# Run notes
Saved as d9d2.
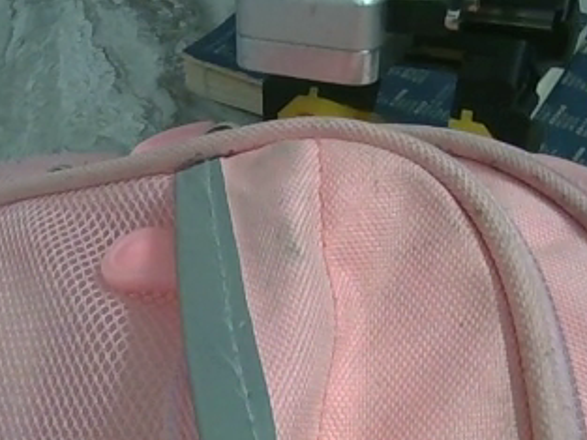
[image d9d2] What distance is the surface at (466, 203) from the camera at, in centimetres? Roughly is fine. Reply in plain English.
The surface at (466, 203) is at a depth of 14 cm.
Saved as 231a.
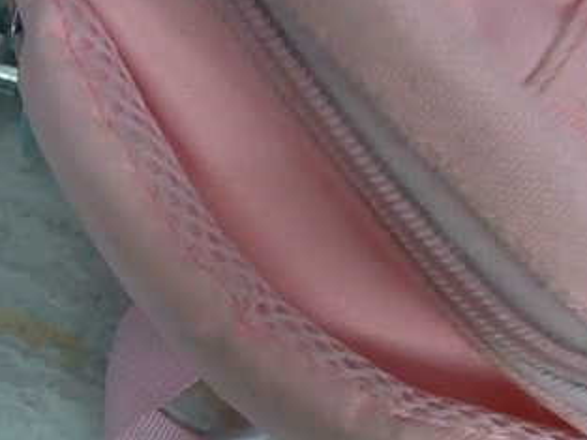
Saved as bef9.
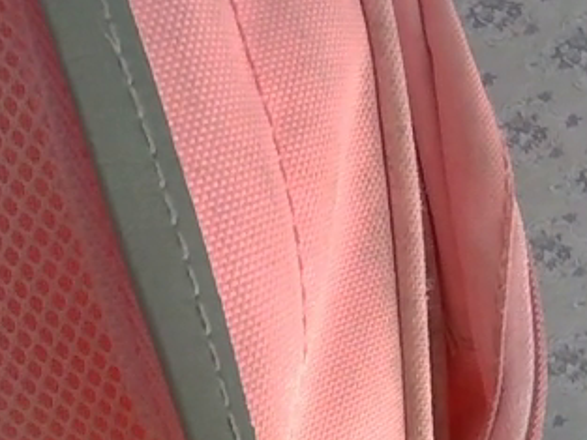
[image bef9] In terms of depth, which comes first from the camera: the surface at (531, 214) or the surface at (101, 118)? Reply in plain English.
Between the surface at (531, 214) and the surface at (101, 118), the one closer to the camera is the surface at (101, 118).
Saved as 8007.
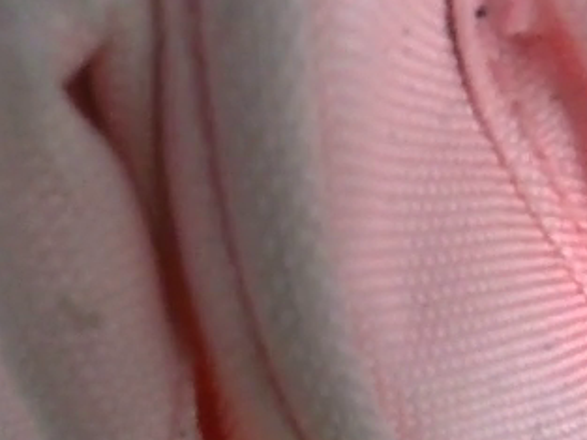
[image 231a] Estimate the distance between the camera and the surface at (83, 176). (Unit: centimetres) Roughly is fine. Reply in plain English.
The surface at (83, 176) sits 11 cm from the camera.
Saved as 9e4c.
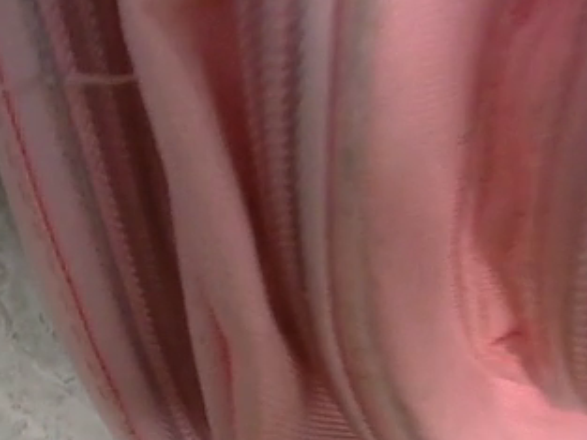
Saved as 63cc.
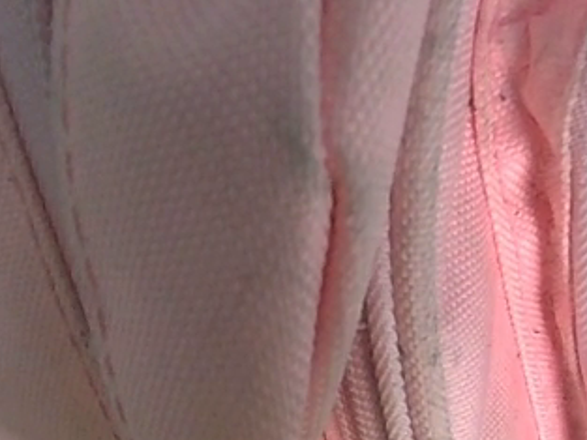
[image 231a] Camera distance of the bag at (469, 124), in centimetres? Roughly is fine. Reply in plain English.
From where the picture was taken, the bag at (469, 124) is about 10 cm away.
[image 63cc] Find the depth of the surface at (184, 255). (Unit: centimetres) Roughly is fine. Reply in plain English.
The distance from the camera to the surface at (184, 255) is 6 cm.
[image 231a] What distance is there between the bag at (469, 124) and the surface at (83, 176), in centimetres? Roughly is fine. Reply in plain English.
Measured in 3D, the distance from the bag at (469, 124) to the surface at (83, 176) is 6 cm.
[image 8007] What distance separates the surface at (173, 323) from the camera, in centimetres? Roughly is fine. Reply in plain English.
The camera sees the surface at (173, 323) at a depth of 6 cm.
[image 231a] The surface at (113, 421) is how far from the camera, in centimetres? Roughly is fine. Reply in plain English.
The distance from the camera to the surface at (113, 421) is 17 cm.
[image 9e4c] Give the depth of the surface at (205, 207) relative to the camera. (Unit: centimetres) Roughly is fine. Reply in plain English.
Judging by eye, the surface at (205, 207) is 9 cm from the camera.
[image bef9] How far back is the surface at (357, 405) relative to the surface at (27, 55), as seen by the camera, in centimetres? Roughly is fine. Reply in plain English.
The surface at (357, 405) is more remote from the camera than the surface at (27, 55) by 4 cm.
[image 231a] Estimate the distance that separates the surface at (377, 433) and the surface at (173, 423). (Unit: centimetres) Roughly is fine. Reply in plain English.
The surface at (377, 433) and the surface at (173, 423) sit about 9 cm from each other.
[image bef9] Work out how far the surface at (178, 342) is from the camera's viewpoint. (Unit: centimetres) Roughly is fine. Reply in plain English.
The estimated depth of the surface at (178, 342) from the camera is 7 cm.
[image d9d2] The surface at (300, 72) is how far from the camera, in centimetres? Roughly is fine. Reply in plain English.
The range from the camera to the surface at (300, 72) is 21 cm.
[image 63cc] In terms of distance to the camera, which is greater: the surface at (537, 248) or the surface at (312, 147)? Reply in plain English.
Of the surface at (537, 248) and the surface at (312, 147), the one farther from the camera is the surface at (537, 248).
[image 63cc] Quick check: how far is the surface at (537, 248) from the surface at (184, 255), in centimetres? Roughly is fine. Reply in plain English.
The estimated distance from the surface at (184, 255) to the surface at (537, 248) is 5 cm.
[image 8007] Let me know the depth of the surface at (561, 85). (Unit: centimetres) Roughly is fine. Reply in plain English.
The distance from the camera to the surface at (561, 85) comes out to 6 cm.
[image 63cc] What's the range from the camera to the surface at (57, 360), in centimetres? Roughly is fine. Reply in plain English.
The surface at (57, 360) has a depth from the camera of 8 cm.
